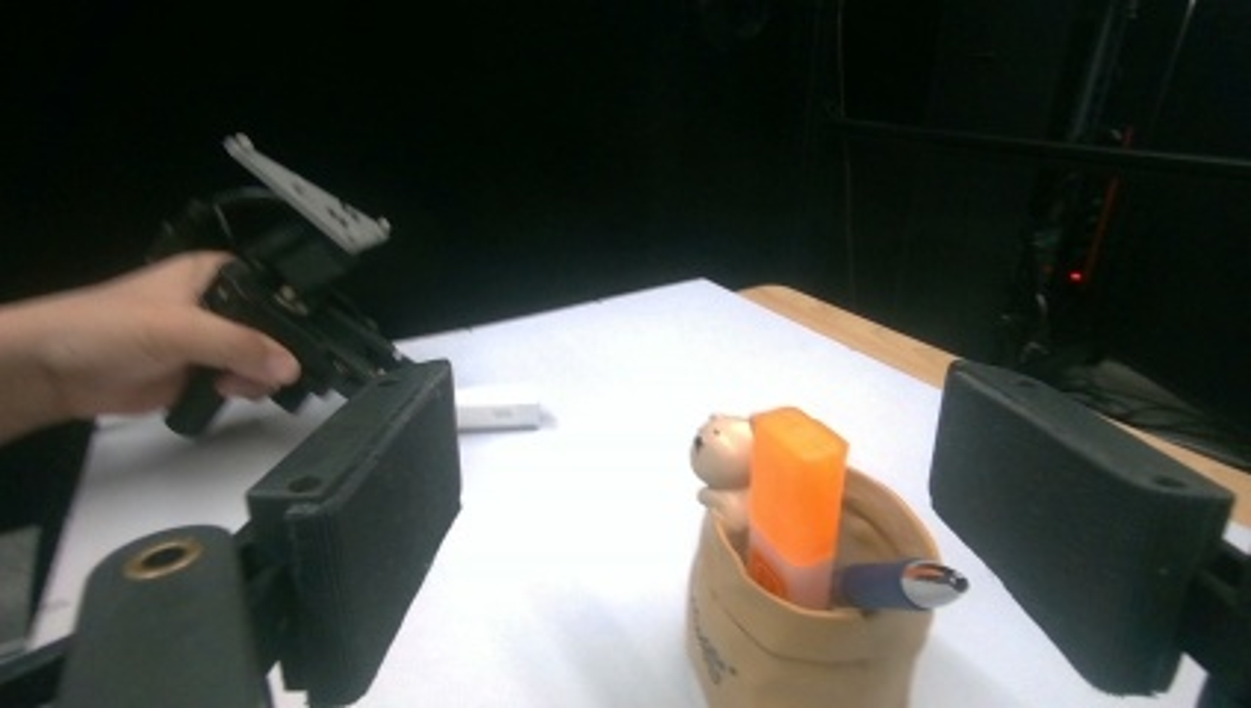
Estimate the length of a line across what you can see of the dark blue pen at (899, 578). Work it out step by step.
Real size ≈ 1.1 cm
Endpoints: (899, 561), (899, 609)
Apparent size = 609 - 561 = 48 px
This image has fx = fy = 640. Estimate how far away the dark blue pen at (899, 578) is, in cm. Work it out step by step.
Distance from the camera = focal length · real size / apparent size = 640 · 1.1 / 48 = 14.7 cm
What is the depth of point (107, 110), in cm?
77.7
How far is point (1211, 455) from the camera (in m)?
1.522
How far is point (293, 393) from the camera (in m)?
0.352
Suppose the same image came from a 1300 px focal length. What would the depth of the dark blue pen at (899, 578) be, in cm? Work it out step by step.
Distance from the camera = focal length · real size / apparent size = 1300 · 1.1 / 48 = 29.8 cm
